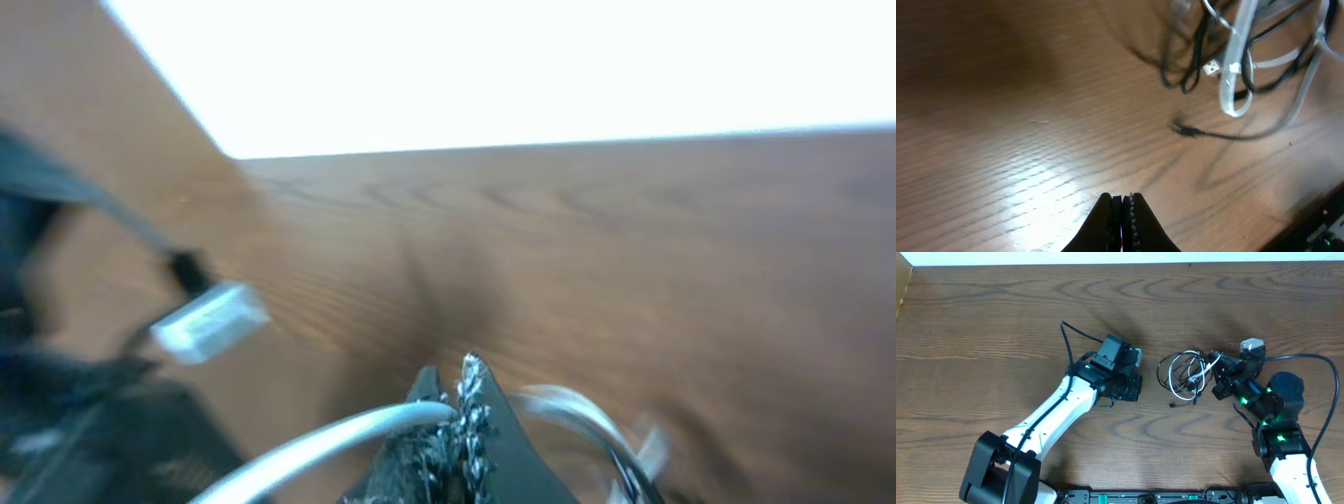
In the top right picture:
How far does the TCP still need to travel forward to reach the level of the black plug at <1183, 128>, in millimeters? 124
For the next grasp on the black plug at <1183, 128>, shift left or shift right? right
